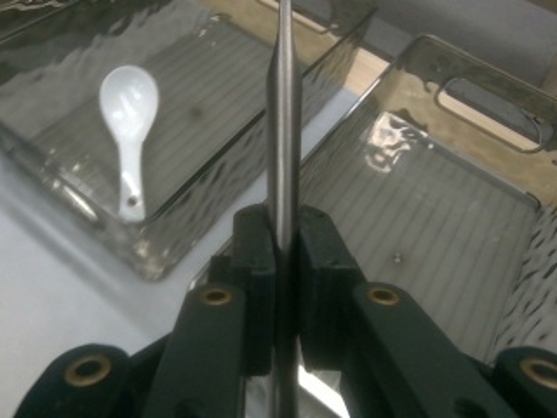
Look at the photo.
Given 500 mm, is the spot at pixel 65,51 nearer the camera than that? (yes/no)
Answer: yes
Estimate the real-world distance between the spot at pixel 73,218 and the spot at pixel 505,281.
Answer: Roughly 292 mm.
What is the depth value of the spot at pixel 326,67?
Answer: Roughly 268 mm.
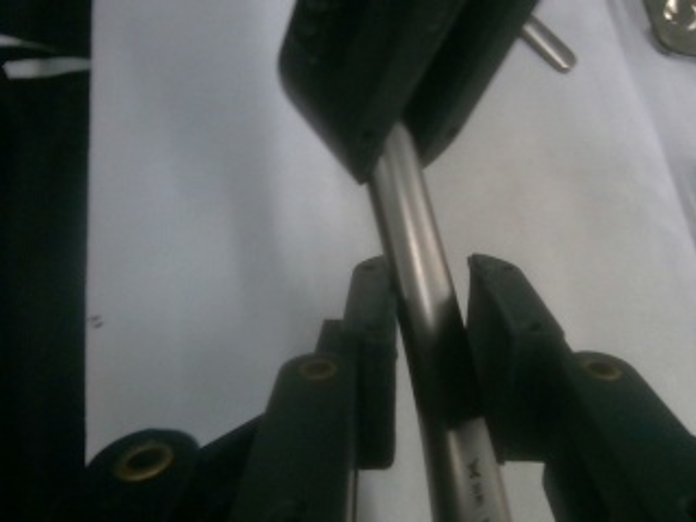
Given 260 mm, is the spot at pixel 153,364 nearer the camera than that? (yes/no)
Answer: yes
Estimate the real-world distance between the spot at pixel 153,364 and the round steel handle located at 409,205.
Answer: Roughly 73 mm.
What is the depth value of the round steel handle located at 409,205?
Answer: Roughly 88 mm.
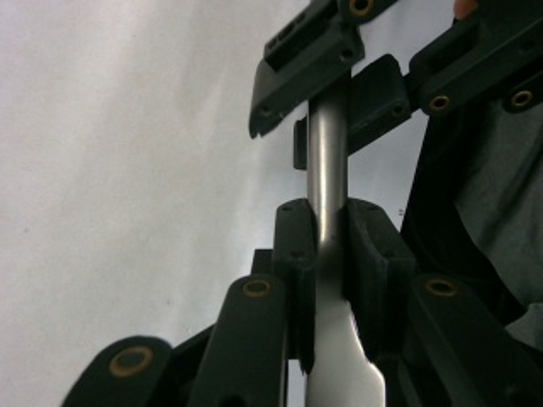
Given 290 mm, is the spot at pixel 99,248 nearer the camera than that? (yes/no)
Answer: yes
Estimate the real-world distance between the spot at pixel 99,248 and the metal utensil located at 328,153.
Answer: Roughly 99 mm.
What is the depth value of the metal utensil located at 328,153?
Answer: Roughly 89 mm.
